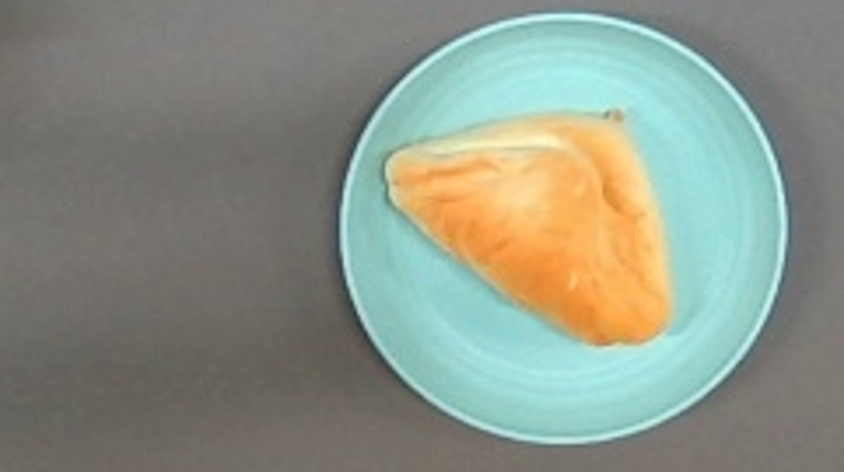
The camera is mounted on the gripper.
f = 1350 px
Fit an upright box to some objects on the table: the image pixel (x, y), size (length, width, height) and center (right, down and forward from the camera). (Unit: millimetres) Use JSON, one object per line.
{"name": "light blue plate", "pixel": [453, 340], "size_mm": [196, 196, 19], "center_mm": [65, -2, 618]}

